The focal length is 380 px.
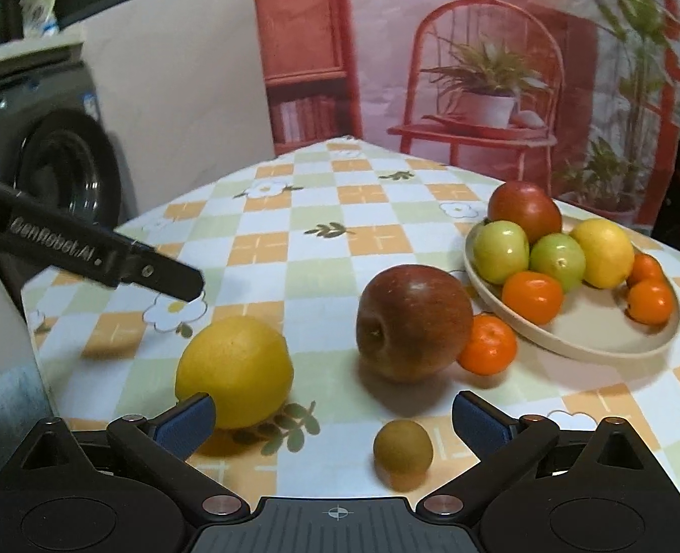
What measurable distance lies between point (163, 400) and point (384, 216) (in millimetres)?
280

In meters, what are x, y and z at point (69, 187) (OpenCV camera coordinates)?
(-0.893, -0.317, 0.993)

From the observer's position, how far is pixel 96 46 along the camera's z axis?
90.7cm

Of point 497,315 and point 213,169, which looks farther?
point 213,169

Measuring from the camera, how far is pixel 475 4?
66.8 cm

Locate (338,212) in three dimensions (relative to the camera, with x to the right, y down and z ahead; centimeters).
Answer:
(-0.1, -6.9, 40.4)

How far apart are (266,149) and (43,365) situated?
1.064 meters

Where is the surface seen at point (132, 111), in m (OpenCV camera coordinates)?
(-0.704, -0.584, 1.066)

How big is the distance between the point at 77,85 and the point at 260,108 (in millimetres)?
650

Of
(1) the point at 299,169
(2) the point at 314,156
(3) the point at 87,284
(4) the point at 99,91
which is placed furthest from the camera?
(4) the point at 99,91

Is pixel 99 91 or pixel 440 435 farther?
pixel 99 91

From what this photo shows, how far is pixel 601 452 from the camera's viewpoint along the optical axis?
0.060m

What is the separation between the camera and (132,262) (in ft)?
0.503

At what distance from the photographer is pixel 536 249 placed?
25.3 cm

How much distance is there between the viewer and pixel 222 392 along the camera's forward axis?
0.529 feet

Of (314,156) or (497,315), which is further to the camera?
(314,156)

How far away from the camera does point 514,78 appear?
0.772 meters

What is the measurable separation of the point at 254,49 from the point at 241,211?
33.75 inches

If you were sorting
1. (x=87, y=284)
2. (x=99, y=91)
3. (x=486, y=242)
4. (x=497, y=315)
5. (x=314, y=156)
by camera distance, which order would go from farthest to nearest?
(x=99, y=91) > (x=314, y=156) > (x=87, y=284) > (x=486, y=242) > (x=497, y=315)

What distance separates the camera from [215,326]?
18.2 centimetres

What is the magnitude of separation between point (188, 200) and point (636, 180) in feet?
4.031

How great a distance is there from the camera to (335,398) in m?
0.207

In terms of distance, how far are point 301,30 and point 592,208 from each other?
3.137 ft
